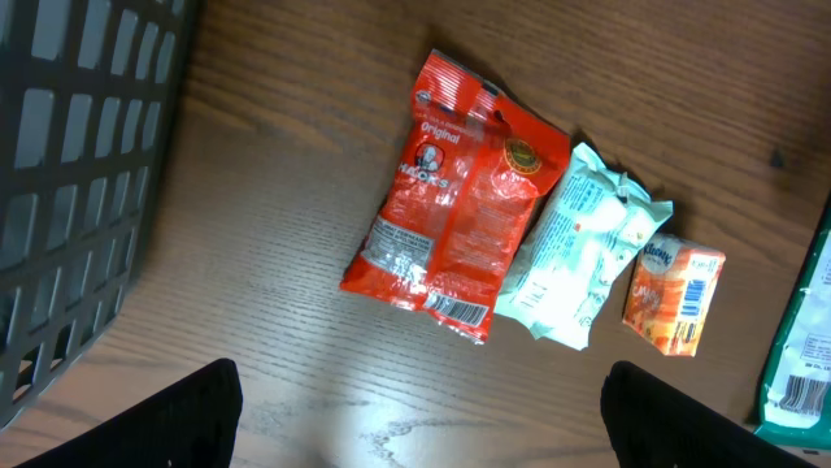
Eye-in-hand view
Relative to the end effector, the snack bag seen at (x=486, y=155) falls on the right.
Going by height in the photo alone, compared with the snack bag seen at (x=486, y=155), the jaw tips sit lower.
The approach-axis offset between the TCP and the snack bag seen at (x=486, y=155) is 18.2 centimeters.
